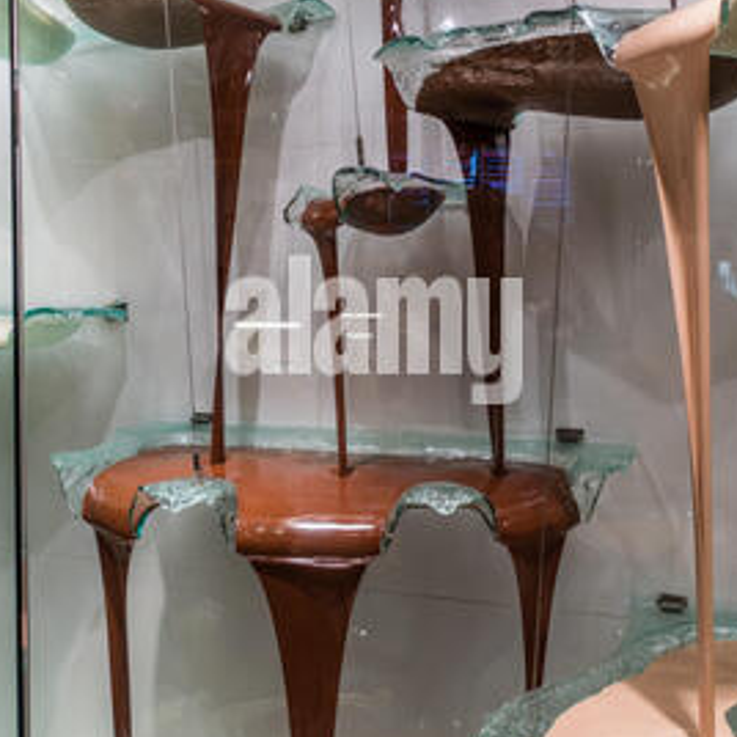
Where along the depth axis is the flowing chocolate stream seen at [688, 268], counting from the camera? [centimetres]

Approximately 117 cm.

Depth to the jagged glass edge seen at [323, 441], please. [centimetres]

Somewhere near 159 cm.

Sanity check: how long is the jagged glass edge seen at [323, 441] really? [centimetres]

Estimated 72 cm.

